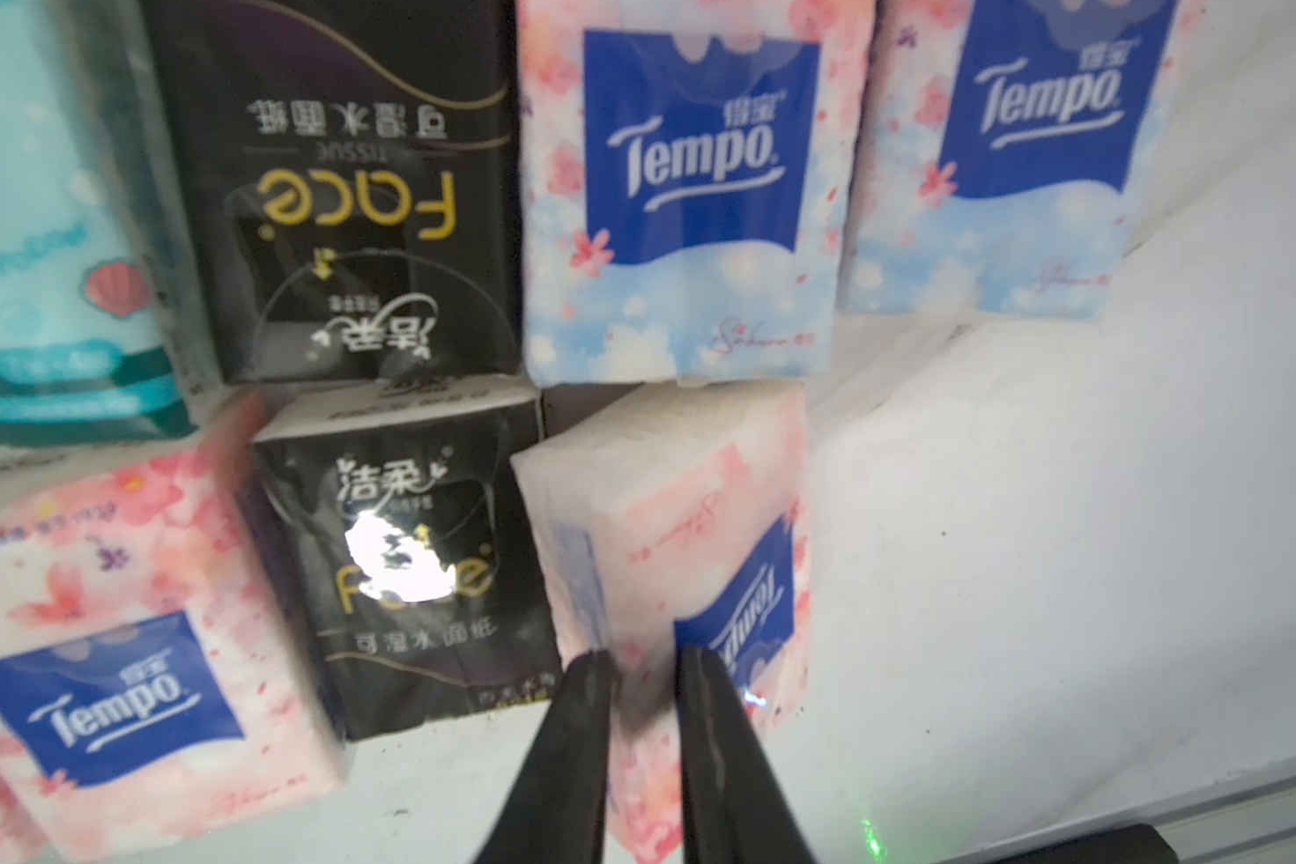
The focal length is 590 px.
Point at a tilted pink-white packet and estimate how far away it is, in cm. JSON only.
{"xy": [676, 513], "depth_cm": 8.9}
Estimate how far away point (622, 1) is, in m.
0.076
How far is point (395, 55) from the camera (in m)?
0.081
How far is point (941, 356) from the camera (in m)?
0.136
